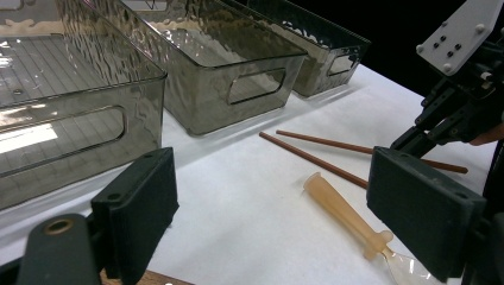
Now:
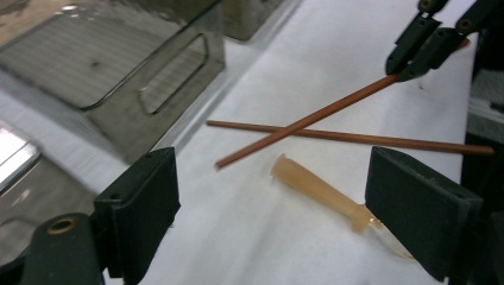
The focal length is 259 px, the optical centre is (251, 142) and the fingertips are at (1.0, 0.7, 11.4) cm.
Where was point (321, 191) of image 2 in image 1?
[344, 212]
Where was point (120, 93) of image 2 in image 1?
[223, 72]
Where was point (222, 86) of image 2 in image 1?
[278, 117]
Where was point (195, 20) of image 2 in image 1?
[286, 57]
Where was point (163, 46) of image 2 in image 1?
[261, 60]
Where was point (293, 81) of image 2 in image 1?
[334, 135]
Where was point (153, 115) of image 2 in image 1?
[230, 105]
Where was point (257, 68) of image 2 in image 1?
[307, 117]
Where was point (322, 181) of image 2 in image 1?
[347, 205]
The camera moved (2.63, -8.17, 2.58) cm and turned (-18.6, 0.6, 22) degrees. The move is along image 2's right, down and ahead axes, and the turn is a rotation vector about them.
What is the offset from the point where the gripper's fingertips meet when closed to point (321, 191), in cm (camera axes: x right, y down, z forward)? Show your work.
Same point in image 1: (344, 212)
Lens distortion: small
Without the rotation = (344, 212) rotated by (18.6, -0.6, -22) degrees = (343, 90)
Parallax in y = 90 - 191 = -101 px
Pixels from centre = 90 - 142 = -52 px
Depth = (focal length * move down - pixels from centre * move ahead) / parallax = (259 * (-8.17) - (-52) * 2.58) / (-101) = (-2116.03 - (-134.16)) / (-101) = -1981.87 / (-101) = 19.6 cm
Right of the camera = (x - centre x) * depth / focal length = (321 - 251) * 19.6 / 259 = 5.3 cm
Down from the camera = (y - centre y) * depth / focal length = (191 - 142) * 19.6 / 259 = 3.7 cm
Offset = (right, down, depth) - fingertips = (5.3, 3.7, 19.6) - (1.0, 0.7, 11.4) = (4.3, 3.0, 8.2) cm
Is that point where the fingertips would close? no
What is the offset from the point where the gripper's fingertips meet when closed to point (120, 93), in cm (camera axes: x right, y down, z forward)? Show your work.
Same point in image 1: (223, 72)
Lens distortion: small
Without the rotation = (223, 72) rotated by (18.6, -0.6, -22) degrees = (170, -9)
Parallax in y = -9 - 93 = -102 px
Pixels from centre = -9 - 142 = -151 px
Depth = (focal length * move down - pixels from centre * move ahead) / parallax = (259 * (-8.17) - (-151) * 2.58) / (-102) = (-2116.03 - (-389.58)) / (-102) = -1726.45 / (-102) = 16.9 cm
Right of the camera = (x - centre x) * depth / focal length = (120 - 251) * 16.9 / 259 = -8.5 cm
Down from the camera = (y - centre y) * depth / focal length = (93 - 142) * 16.9 / 259 = -3.2 cm
Offset = (right, down, depth) - fingertips = (-8.5, -3.2, 16.9) - (1.0, 0.7, 11.4) = (-9.5, -3.9, 5.5) cm
Is that point where the fingertips would close? no
